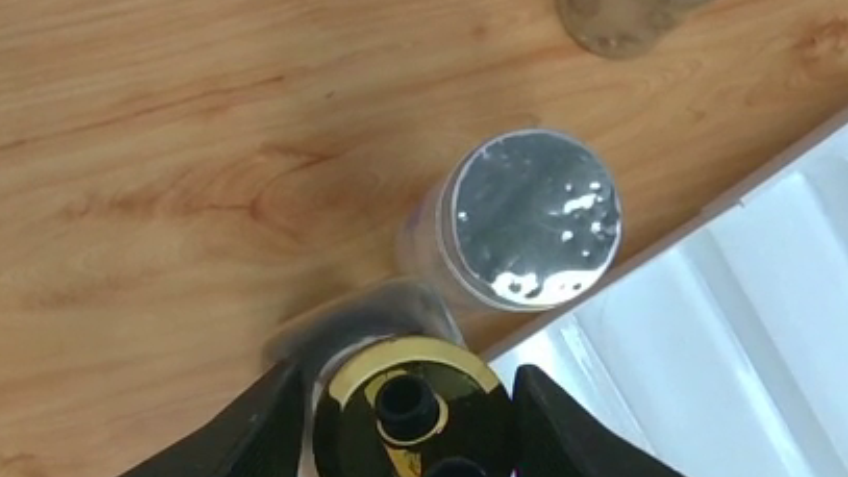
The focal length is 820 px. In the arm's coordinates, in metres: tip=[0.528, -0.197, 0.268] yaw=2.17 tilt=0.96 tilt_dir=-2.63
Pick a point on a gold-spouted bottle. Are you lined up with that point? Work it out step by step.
Gold-spouted bottle: pixel (409, 438)
Where the gripper would land if lowered straight down: (405, 380)
Error right in the image ≈ -0.001 m
Error up in the image ≈ -0.009 m
Image right, in the arm's axes = (cos(yaw), sin(yaw)) = (cos(2.17), sin(2.17)) = (-0.564, 0.826)
Image up, in the arm's axes = (-sin(yaw), cos(yaw)) = (-0.826, -0.564)
Move = error right * image right + error up * image up = -0.001 * (-0.564, 0.826) + (-0.009) * (-0.826, -0.564) = (0.008, 0.004) m
New position = tip + move = (0.528, -0.197) + (0.008, 0.004) = (0.536, -0.193) m
Length of the move = sqrt(0.008^2 + 0.004^2) = 0.009 m
Lined up (within 0.02 m)? 0.009 < 0.02, so yes
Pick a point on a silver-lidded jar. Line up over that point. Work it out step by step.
Silver-lidded jar: pixel (534, 219)
Where the gripper would land if lowered straight down: (405, 380)
Error right in the image ≈ 0.052 m
Error up in the image ≈ 0.047 m
Image right, in the arm's axes = (cos(yaw), sin(yaw)) = (cos(2.17), sin(2.17)) = (-0.564, 0.826)
Image up, in the arm's axes = (-sin(yaw), cos(yaw)) = (-0.826, -0.564)
Move = error right * image right + error up * image up = 0.052 * (-0.564, 0.826) + 0.047 * (-0.826, -0.564) = (-0.068, 0.016) m
New position = tip + move = (0.528, -0.197) + (-0.068, 0.016) = (0.460, -0.181) m
Length of the move = sqrt((-0.068)^2 + 0.016^2) = 0.070 m
Lined up before the move (within 0.02 m)? 0.070 >= 0.02, so no
